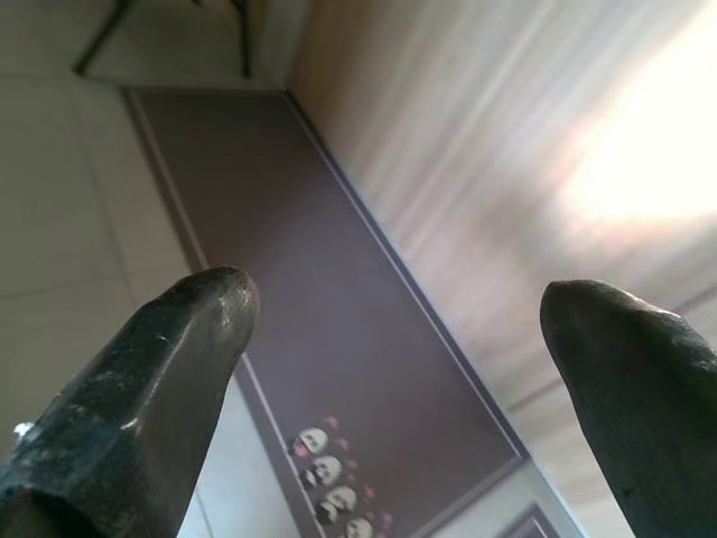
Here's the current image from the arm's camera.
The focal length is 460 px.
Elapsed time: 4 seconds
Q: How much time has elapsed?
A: 4 seconds
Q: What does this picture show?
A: Two dark gripper fingers reach into view above a tiled floor, with a long dark mat decorated with panda faces lying beside a wood-grain surface.
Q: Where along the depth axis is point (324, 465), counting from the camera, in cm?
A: About 76.2 centimetres
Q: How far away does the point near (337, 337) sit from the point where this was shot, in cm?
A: About 88.7 centimetres
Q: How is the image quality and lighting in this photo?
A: The image is blurry and dim, with a bright glare at the upper right.
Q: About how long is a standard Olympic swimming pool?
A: 50 metres
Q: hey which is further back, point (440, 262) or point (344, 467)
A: Point (440, 262)
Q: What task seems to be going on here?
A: Unclear; the open gripper holds nothing
